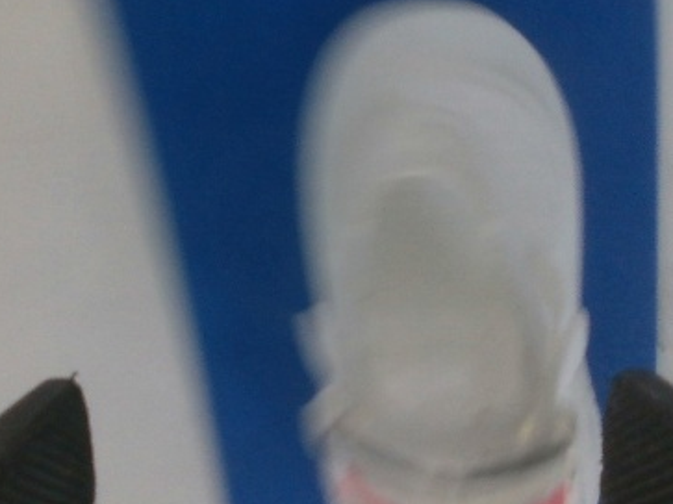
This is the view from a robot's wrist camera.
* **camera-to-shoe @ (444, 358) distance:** 7.8 inches
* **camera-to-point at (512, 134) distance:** 6.9 inches
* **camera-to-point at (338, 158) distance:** 7.3 inches
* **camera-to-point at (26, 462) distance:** 3.9 inches
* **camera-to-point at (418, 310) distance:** 7.7 inches
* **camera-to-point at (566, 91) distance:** 6.8 inches
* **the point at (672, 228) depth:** 7.0 inches
